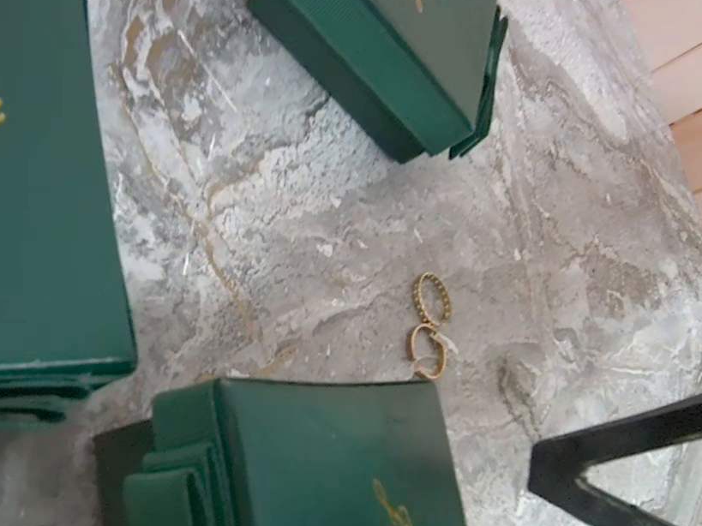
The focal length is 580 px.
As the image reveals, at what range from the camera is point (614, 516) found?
6.66 inches

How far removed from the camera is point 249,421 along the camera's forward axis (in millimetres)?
91

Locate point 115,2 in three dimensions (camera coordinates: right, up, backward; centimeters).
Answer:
(-6.7, 6.7, -16.6)

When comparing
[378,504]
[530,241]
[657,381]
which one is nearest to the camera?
[378,504]

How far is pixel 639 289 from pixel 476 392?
211 mm

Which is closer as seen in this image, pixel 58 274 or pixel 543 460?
pixel 58 274

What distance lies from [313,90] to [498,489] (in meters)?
0.159

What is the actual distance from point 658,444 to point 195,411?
0.133 meters

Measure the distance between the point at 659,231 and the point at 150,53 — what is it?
40.5 cm

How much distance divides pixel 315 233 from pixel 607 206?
0.863ft

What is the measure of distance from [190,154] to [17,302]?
0.288ft

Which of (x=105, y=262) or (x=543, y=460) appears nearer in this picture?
(x=105, y=262)

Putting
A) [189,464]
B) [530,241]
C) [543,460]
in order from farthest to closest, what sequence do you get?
1. [530,241]
2. [543,460]
3. [189,464]

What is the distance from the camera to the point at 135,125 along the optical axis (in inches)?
6.21

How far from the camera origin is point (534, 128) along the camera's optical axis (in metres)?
0.346

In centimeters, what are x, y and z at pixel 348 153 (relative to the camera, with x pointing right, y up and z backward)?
(-0.3, 3.6, -22.1)

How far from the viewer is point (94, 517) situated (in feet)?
0.382

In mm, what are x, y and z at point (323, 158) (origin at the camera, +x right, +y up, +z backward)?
(-11, 33, -210)

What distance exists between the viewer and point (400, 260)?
22.5cm

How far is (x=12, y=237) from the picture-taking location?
0.091 metres

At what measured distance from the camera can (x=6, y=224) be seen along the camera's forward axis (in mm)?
91

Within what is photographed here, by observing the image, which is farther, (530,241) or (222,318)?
(530,241)

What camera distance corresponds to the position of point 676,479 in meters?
0.360
